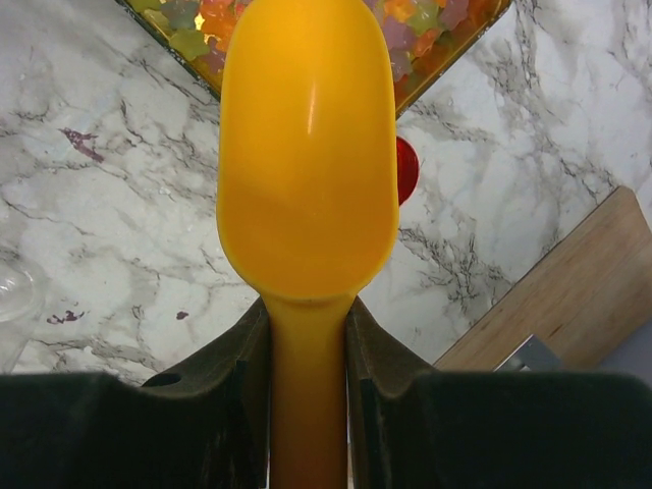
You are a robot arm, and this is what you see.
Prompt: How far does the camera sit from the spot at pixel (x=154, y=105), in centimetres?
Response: 25.1cm.

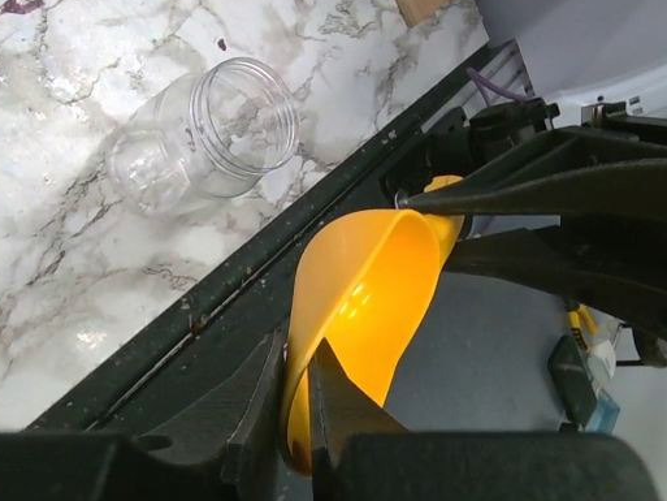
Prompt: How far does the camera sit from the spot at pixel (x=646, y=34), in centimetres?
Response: 69.4cm.

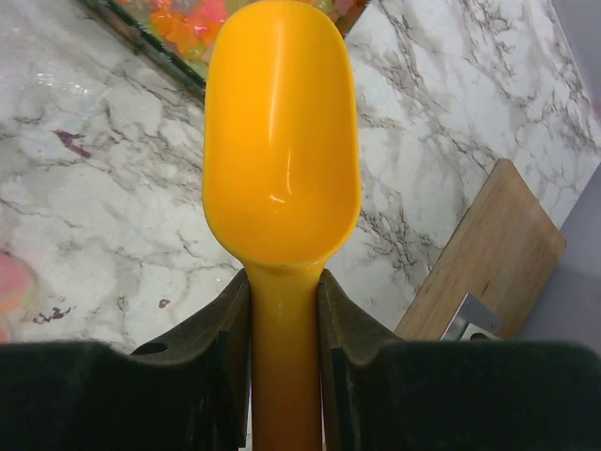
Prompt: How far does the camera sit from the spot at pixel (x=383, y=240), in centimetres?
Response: 42.2cm.

